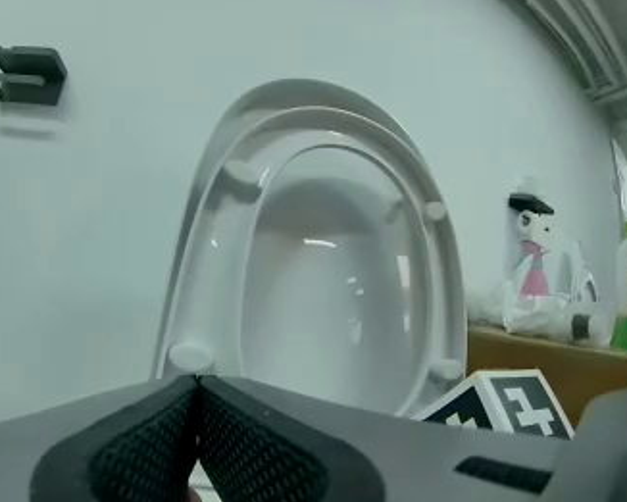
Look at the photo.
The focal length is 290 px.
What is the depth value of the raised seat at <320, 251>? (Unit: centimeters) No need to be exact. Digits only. 40
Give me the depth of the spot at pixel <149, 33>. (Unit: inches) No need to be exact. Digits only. 22
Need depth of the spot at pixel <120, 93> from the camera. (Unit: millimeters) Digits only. 524
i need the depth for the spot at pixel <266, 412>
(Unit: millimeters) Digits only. 84
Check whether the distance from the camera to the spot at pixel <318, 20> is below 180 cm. Yes.
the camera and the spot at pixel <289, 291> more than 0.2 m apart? Yes.
